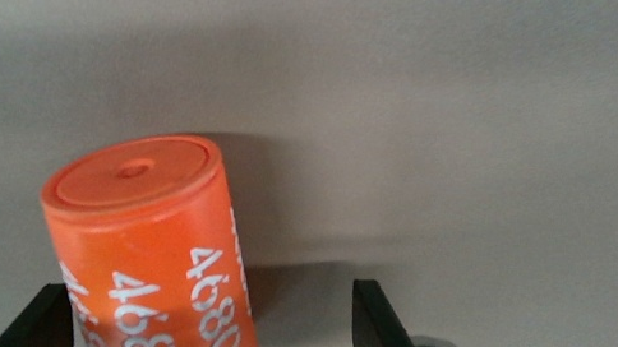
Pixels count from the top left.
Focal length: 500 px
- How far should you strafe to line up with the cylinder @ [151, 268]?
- About 0.4 inches to the left.
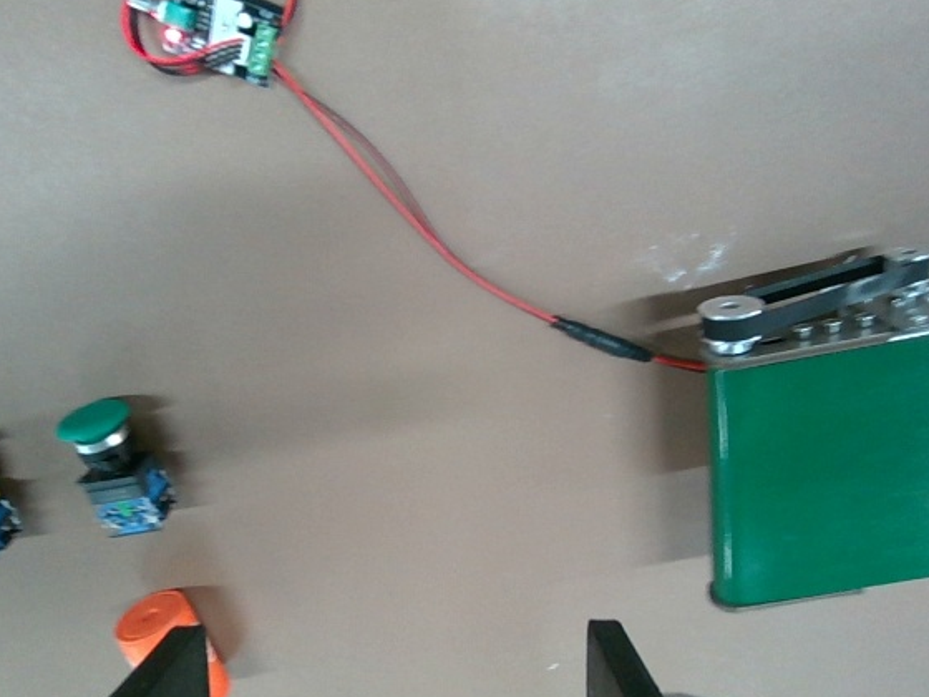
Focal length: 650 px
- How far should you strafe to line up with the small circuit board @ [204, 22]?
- About 3.8 inches to the left.
